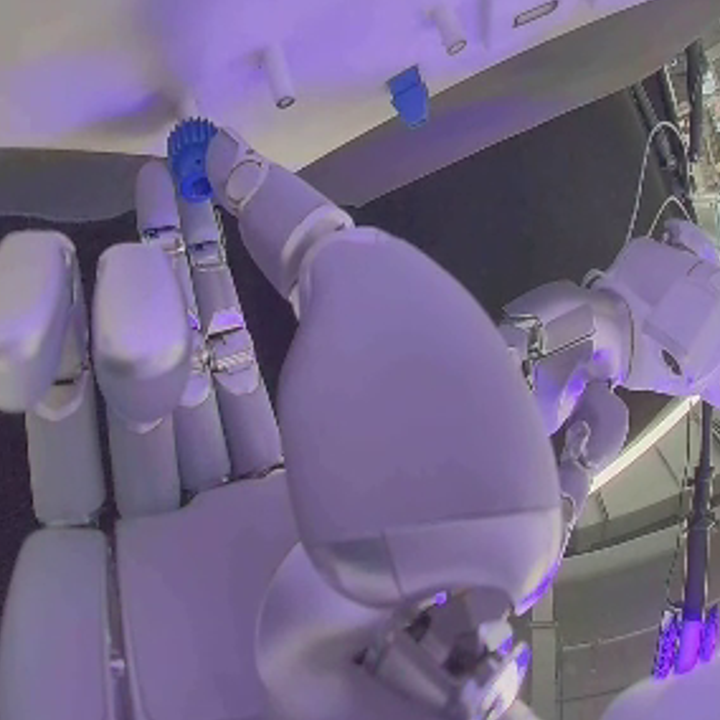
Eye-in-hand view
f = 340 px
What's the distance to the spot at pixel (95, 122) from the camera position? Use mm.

90 mm

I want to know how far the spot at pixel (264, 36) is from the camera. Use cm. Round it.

9 cm

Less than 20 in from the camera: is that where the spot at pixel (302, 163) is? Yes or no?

yes

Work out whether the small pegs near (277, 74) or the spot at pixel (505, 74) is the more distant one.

the spot at pixel (505, 74)

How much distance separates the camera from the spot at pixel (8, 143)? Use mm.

68 mm

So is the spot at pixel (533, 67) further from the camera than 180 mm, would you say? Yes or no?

yes

